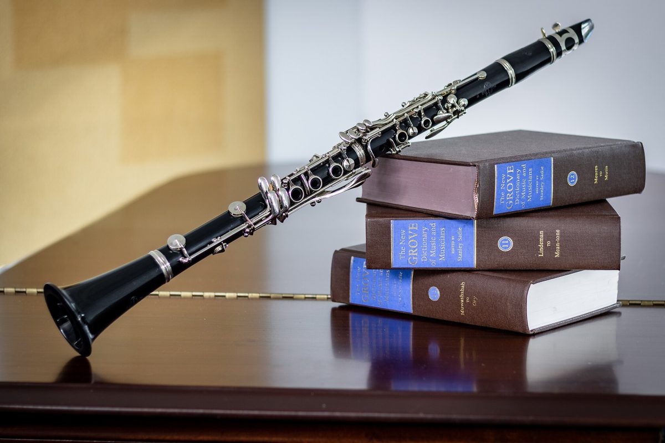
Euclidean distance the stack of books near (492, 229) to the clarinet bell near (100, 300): 38.6cm
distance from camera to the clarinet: 111.8cm
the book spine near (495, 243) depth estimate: 111.3cm
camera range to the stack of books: 111.6cm
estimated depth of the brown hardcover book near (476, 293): 110.5cm
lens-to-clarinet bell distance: 102.5cm
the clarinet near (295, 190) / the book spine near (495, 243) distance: 20.3cm
